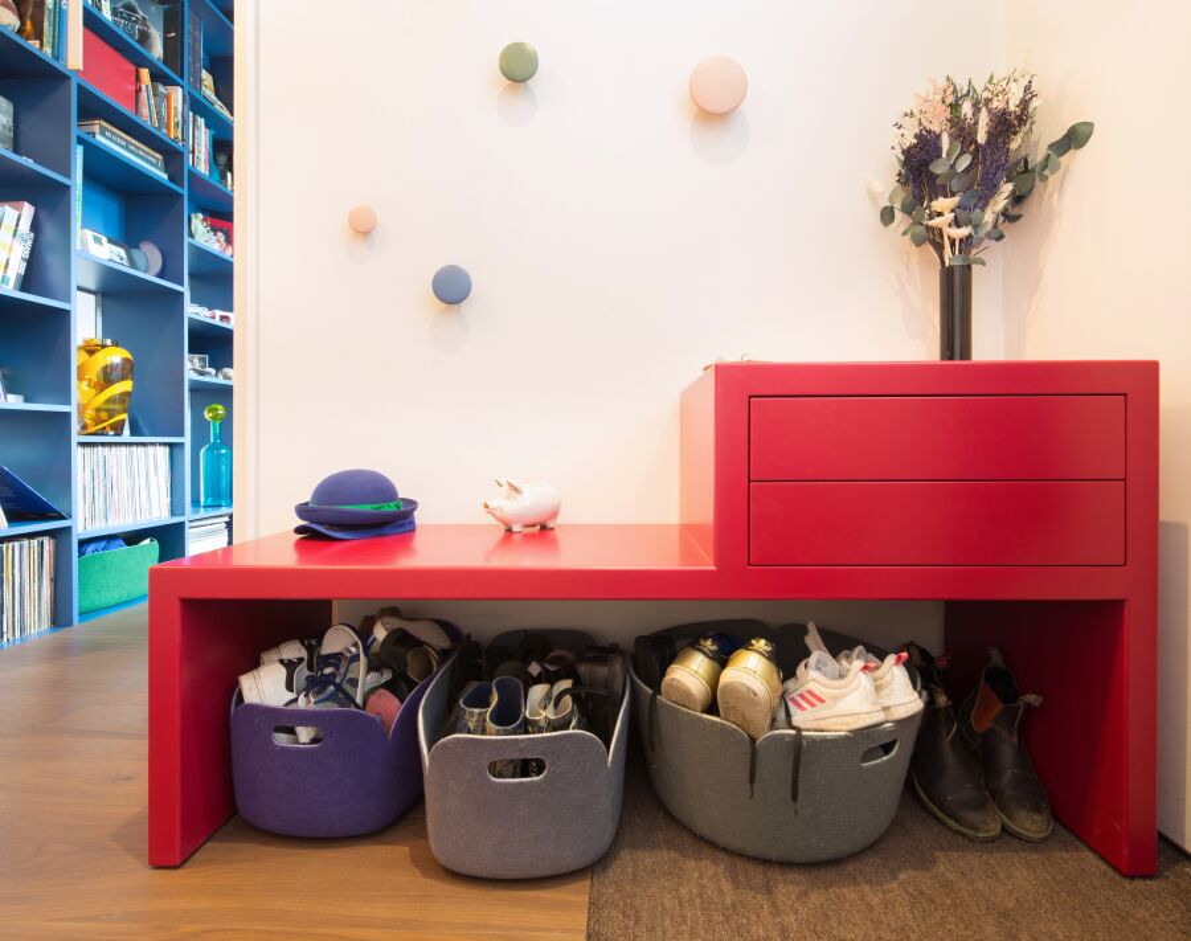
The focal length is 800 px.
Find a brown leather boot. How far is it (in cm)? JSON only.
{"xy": [1006, 751], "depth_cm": 145.5}
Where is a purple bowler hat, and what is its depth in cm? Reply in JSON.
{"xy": [356, 507], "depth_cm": 160.4}
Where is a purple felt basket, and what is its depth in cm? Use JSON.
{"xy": [324, 768], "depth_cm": 133.0}
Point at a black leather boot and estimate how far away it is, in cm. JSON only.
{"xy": [948, 762], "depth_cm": 147.1}
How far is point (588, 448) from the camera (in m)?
1.818
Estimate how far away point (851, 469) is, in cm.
130.6
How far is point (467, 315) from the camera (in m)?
1.830
